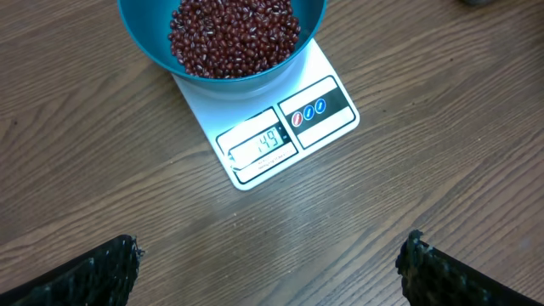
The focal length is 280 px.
Input: Aligning with the bowl at pixel (144, 38). Lateral correction? Vertical correction?
Output: Left by 10.6 centimetres, up by 5.8 centimetres
Input: What's the sideways correction so the jaws line up with the display at pixel (263, 143)?
Output: Left by 0.9 centimetres
Input: How far forward along the gripper's pointing direction does the bowl at pixel (144, 38) sit relative to the gripper's fingertips?
Output: 17.5 centimetres
Input: Forward distance along the gripper's pointing direction, fingertips to the display at pixel (263, 143)?
Output: 19.1 centimetres
